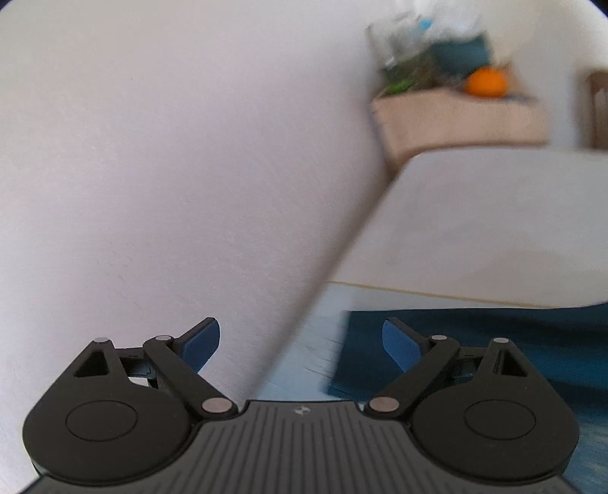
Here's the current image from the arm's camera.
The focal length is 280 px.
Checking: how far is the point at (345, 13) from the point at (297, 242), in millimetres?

Roughly 506mm

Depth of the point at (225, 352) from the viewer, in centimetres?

Roughly 32.1cm

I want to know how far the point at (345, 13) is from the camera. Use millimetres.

Roughly 439mm

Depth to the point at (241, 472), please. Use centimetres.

Roughly 3.7cm

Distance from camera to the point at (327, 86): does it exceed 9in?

Yep

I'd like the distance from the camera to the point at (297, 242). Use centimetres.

Roughly 40.4cm

